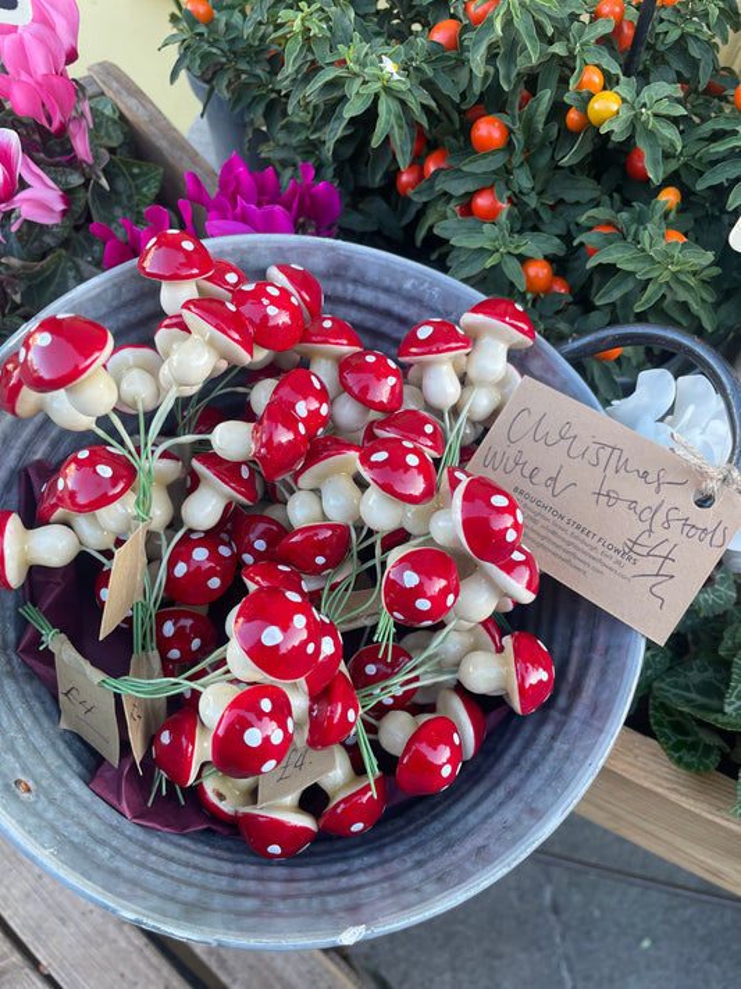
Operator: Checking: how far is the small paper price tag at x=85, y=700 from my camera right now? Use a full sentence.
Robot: The picture puts the small paper price tag at x=85, y=700 at a depth of 436 millimetres.
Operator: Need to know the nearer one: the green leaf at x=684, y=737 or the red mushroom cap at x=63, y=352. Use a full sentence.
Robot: Between the green leaf at x=684, y=737 and the red mushroom cap at x=63, y=352, the one closer to the camera is the red mushroom cap.
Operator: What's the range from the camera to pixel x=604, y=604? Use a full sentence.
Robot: From the lens, pixel x=604, y=604 is about 447 millimetres away.
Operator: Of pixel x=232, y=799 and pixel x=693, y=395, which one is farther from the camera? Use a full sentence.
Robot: Ranking pixel x=693, y=395 and pixel x=232, y=799 by depth, the farther comes out as pixel x=693, y=395.
